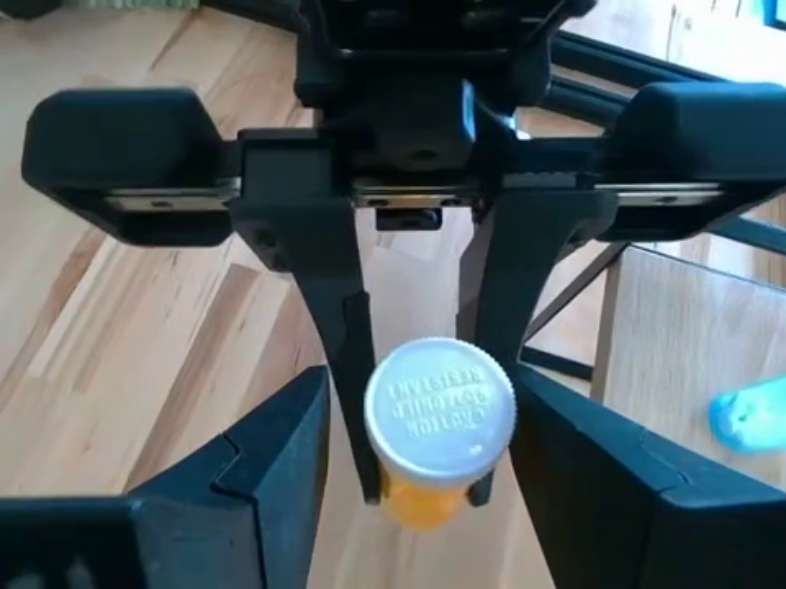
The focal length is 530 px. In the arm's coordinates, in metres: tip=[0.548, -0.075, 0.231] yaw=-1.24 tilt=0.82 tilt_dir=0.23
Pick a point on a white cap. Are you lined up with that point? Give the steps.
White cap: at (438, 398)
Spot straight below the gripper: (424, 384)
Offset right in the picture ≈ -0.002 m
Offset up in the picture ≈ -0.008 m
Picture right, in the arm's axes = (cos(yaw), sin(yaw)) = (cos(-1.24), sin(-1.24)) = (0.325, -0.946)
Picture up, in the arm's axes = (-sin(yaw), cos(yaw)) = (0.946, 0.325)
Move = offset right × picture right + offset up × picture up = -0.002 × (0.325, -0.946) + (-0.008) × (0.946, 0.325) = (-0.008, -0.001) m
New position = tip + move = (0.548, -0.075) + (-0.008, -0.001) = (0.540, -0.076) m
Distance to move = √((-0.008)² + (-0.001)²) = 0.008 m
Lined up (within 0.02 m)? 0.008 < 0.02, so yes
